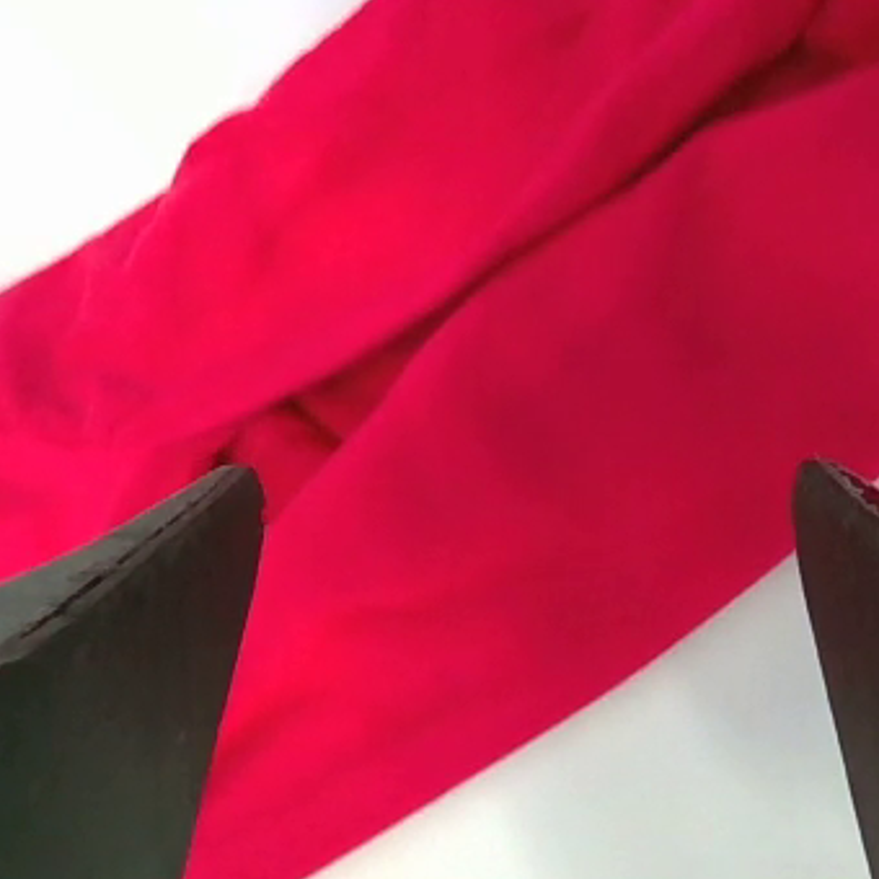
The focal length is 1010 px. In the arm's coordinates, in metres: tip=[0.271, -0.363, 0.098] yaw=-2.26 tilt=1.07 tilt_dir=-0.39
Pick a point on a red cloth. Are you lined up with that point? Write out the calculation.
Red cloth: at (678, 190)
Going straight down, the gripper lands at: (699, 482)
Gap right in the image: about 0.000 m
Gap up in the image: about 0.062 m
Image right, in the arm's axes = (cos(yaw), sin(yaw)) = (cos(-2.26), sin(-2.26)) = (-0.636, -0.772)
Image up, in the arm's axes = (-sin(yaw), cos(yaw)) = (0.772, -0.636)
Move = gap right * image right + gap up * image up = 0.000 * (-0.636, -0.772) + 0.062 * (0.772, -0.636) = (0.048, -0.039) m
New position = tip + move = (0.271, -0.363) + (0.048, -0.039) = (0.319, -0.402) m
Length of the move = sqrt(0.048^2 + (-0.039)^2) = 0.062 m
Lined up (within 0.02 m)? 0.062 >= 0.02, so no
